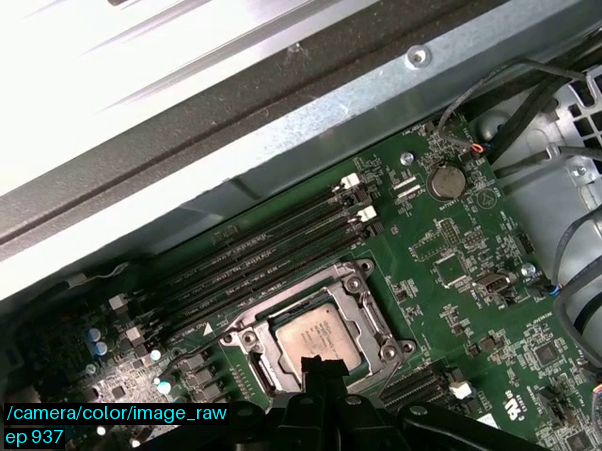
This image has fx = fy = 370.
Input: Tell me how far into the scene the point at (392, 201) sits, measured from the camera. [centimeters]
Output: 22.5 cm
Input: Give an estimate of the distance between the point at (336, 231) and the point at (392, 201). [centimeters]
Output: 3.9 cm
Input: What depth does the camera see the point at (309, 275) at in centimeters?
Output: 22.3 cm
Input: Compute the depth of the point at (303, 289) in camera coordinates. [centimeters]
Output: 22.3 cm
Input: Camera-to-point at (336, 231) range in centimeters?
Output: 22.2 cm
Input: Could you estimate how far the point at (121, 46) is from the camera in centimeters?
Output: 24.9 cm
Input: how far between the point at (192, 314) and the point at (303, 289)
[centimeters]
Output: 6.9 cm
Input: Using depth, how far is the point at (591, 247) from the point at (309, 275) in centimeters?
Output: 18.4 cm
